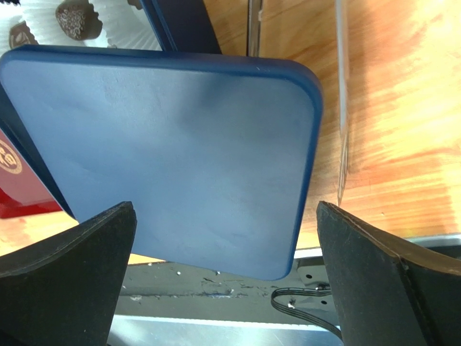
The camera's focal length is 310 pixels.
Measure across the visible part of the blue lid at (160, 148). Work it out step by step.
Actual span: about 18.5 cm
Edge pixels: (22, 122), (309, 176)
Apparent span = sqrt((309 - 22)^2 + (176 - 122)^2) = 292 px
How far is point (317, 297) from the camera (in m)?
0.319
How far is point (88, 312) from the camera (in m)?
0.099
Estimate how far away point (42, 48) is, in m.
0.167
